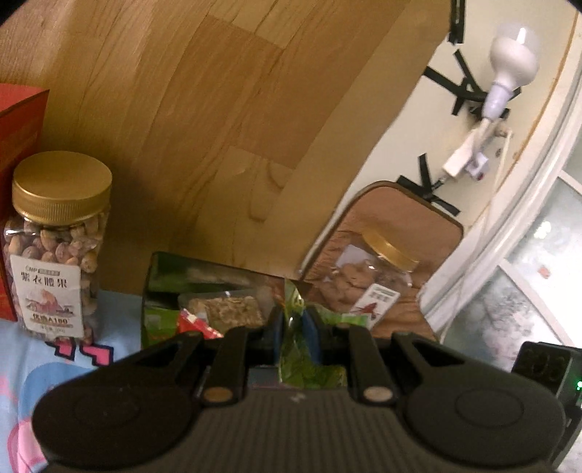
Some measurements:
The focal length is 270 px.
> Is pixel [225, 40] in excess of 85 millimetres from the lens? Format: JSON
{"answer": true}
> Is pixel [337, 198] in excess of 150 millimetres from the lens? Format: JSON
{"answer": true}
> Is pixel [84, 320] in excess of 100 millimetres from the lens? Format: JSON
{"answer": true}
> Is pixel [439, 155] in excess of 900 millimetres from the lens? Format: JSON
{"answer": false}
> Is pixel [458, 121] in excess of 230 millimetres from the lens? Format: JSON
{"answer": true}
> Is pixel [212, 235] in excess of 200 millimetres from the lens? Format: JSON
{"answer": true}
